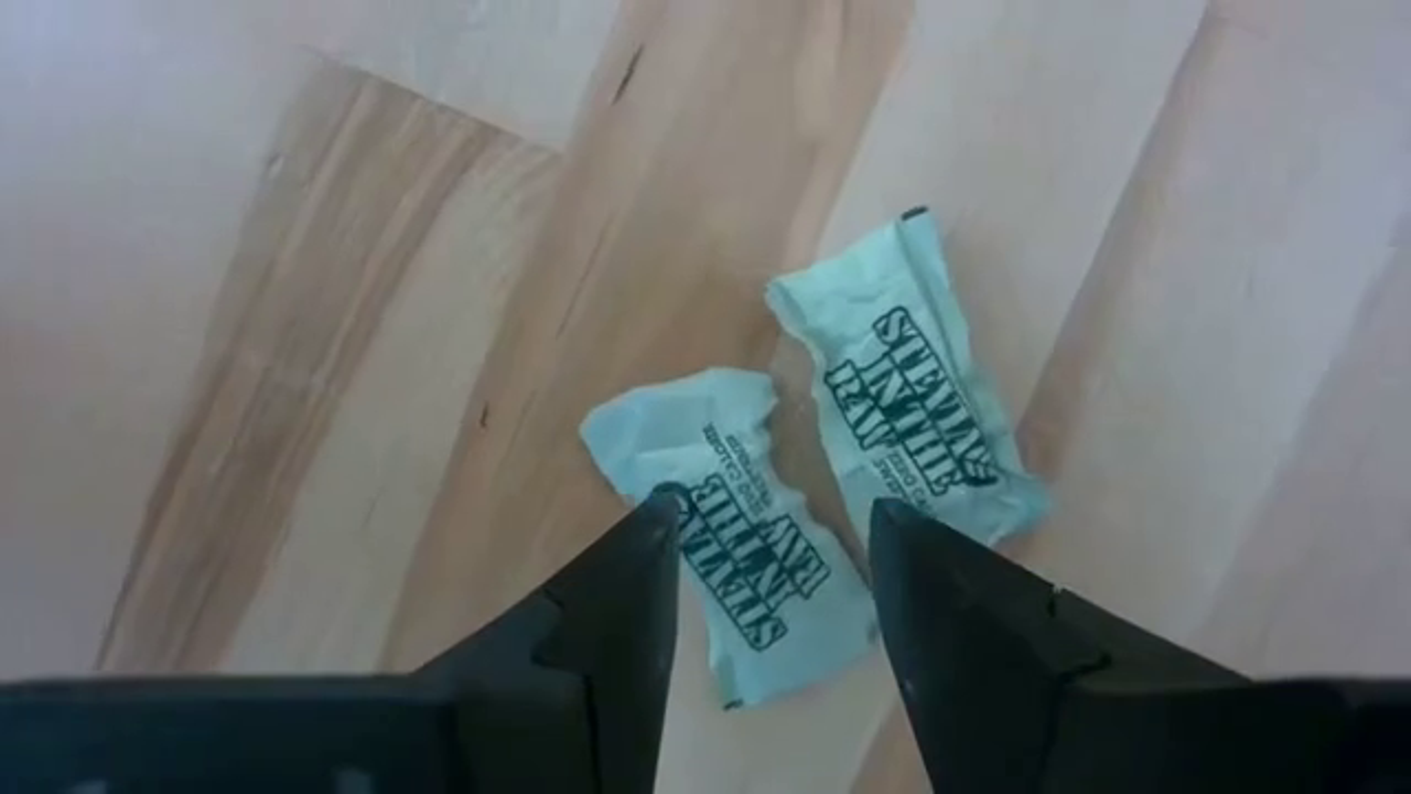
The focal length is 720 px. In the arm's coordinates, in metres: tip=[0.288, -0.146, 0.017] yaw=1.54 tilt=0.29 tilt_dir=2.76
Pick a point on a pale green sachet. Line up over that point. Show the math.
Pale green sachet: at (746, 578)
Where the gripper would land: (770, 518)
Gap right in the picture ≈ -0.004 m
Gap up in the picture ≈ -0.010 m
Picture right, in the arm's axes = (cos(yaw), sin(yaw)) = (cos(1.54), sin(1.54)) = (0.031, 1.000)
Picture up, in the arm's axes = (-sin(yaw), cos(yaw)) = (-1.000, 0.031)
Move = gap right × picture right + gap up × picture up = -0.004 × (0.031, 1.000) + (-0.010) × (-1.000, 0.031) = (0.010, -0.004) m
Target = tip + move = (0.288, -0.146) + (0.010, -0.004) = (0.298, -0.150) m
Distance to move = √(0.010² + (-0.004)²) = 0.011 m
Lined up before the move (within 0.02 m)? 0.011 < 0.02, so yes
